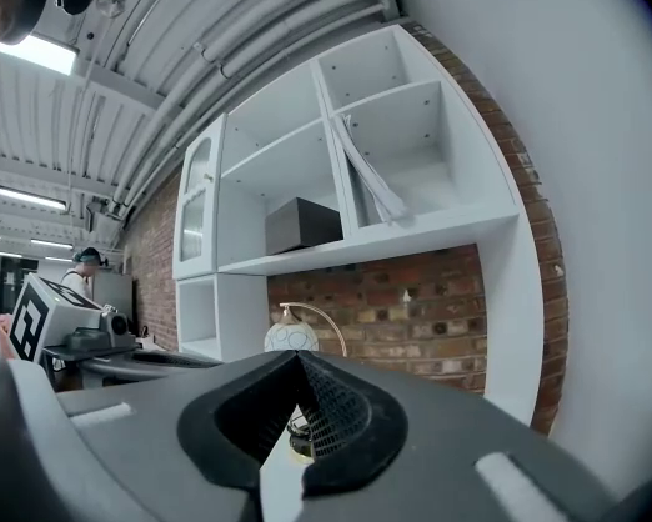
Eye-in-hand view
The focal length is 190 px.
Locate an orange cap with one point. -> Orange cap not visible.
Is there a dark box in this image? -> Yes.
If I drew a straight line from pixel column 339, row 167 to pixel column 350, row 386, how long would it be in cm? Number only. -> 38.3
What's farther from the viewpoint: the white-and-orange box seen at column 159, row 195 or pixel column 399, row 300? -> No white-and-orange box visible.
